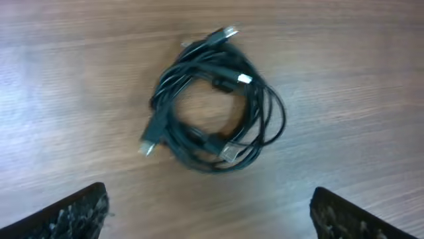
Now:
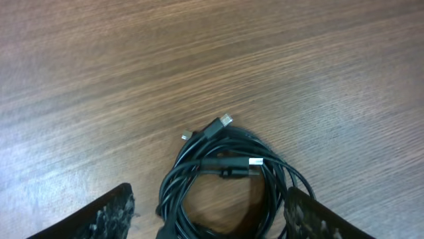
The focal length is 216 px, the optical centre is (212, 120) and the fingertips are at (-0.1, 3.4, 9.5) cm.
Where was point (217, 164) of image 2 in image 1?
[212, 71]
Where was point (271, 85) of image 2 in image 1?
[270, 20]
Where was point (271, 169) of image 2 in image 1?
[254, 90]
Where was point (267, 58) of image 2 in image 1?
out of view
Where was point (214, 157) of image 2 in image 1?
[211, 65]
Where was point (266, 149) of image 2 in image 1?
[255, 72]
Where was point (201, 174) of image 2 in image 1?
[196, 78]
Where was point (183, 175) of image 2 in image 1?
[181, 73]
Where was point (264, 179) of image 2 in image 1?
[246, 98]
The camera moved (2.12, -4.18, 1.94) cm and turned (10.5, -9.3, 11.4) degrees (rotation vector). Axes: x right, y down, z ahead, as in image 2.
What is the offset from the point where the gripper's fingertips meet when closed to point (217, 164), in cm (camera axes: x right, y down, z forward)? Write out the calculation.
Same point in image 1: (212, 71)
Lens distortion: small
Corrected for the turn = (212, 71) rotated by (-10.5, 9.3, -11.4) degrees = (241, 108)
Disparity in y = 108 − 164 = -56 px
Pixels from centre = 108 − 120 = -12 px
Depth = (focal length × move down − pixels from centre × move ahead) / disparity = (216 × (-4.18) − (-12) × 1.94) / (-56) = (-902.88 − (-23.28)) / (-56) = -879.6 / (-56) = 15.7 cm
Right of the camera = (x − centre x) × depth / focal length = (217 − 212) × 15.7 / 216 = 0.4 cm
Down from the camera = (y − centre y) × depth / focal length = (164 − 120) × 15.7 / 216 = 3.2 cm
Offset = (right, down, depth) − fingertips = (0.4, 3.2, 15.7) − (-0.1, 3.4, 9.5) = (0.5, -0.2, 6.2) cm
Would the fingertips close on that exact spot? no
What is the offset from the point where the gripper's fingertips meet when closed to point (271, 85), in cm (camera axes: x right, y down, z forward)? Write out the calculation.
Same point in image 1: (270, 20)
Lens distortion: small
Corrected for the turn = (270, 20) rotated by (-10.5, 9.3, -11.4) degrees = (287, 49)
Disparity in y = 49 − 85 = -36 px
Pixels from centre = 49 − 120 = -71 px
Depth = (focal length × move down − pixels from centre × move ahead) / disparity = (216 × (-4.18) − (-71) × 1.94) / (-36) = (-902.88 − (-137.74)) / (-36) = -765.14 / (-36) = 21.3 cm
Right of the camera = (x − centre x) × depth / focal length = (271 − 212) × 21.3 / 216 = 5.8 cm
Down from the camera = (y − centre y) × depth / focal length = (85 − 120) × 21.3 / 216 = -3.5 cm
Offset = (right, down, depth) − fingertips = (5.8, -3.5, 21.3) − (-0.1, 3.4, 9.5) = (5.9, -6.9, 11.8) cm
Would the fingertips close on that exact spot? no
